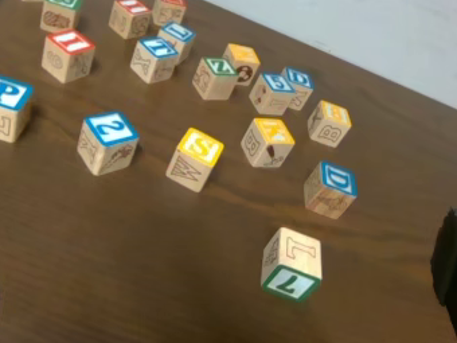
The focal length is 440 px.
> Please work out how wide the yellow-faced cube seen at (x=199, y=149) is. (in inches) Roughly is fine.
Roughly 1 in.
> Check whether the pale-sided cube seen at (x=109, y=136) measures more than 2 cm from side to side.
Yes.
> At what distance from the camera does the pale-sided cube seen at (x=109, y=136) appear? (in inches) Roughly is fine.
Roughly 12 in.
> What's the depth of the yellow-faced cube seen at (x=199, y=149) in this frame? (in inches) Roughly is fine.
Roughly 13 in.
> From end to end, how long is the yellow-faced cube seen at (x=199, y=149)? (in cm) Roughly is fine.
Roughly 4 cm.
